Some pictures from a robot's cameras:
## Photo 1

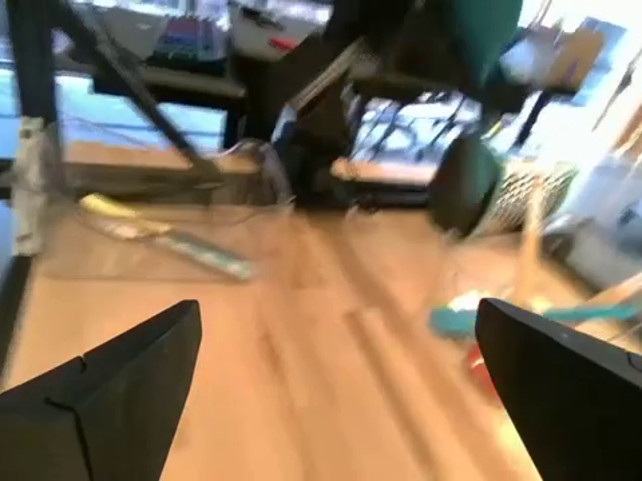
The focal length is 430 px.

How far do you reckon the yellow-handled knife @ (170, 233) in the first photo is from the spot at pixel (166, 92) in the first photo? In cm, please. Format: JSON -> {"answer_cm": 47}
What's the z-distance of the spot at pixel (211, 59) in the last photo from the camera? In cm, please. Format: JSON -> {"answer_cm": 92}
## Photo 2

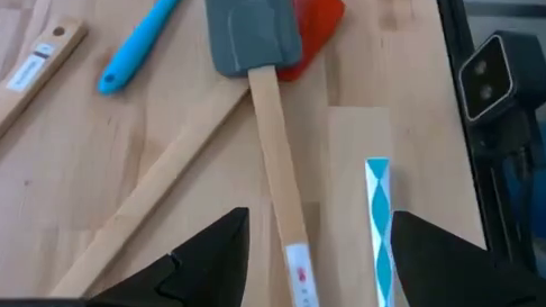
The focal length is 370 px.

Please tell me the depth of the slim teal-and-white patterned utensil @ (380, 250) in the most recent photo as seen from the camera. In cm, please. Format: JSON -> {"answer_cm": 21}
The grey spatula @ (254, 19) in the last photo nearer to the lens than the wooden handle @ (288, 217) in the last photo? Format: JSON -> {"answer": false}
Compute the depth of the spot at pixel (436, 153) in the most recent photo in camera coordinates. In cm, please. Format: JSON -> {"answer_cm": 24}
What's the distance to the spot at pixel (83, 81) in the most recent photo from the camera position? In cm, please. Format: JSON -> {"answer_cm": 26}
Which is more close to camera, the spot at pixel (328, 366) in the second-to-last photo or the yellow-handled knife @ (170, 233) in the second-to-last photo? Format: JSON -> {"answer": "spot at pixel (328, 366) in the second-to-last photo"}
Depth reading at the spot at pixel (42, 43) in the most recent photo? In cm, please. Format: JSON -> {"answer_cm": 26}
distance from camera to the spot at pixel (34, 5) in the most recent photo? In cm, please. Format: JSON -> {"answer_cm": 29}
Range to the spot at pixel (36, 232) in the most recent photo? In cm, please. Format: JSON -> {"answer_cm": 22}
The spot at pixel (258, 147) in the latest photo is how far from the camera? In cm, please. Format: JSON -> {"answer_cm": 24}
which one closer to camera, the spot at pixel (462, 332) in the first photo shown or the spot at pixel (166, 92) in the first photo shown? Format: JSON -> {"answer": "spot at pixel (462, 332) in the first photo shown"}
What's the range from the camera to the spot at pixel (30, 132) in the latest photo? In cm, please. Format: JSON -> {"answer_cm": 25}
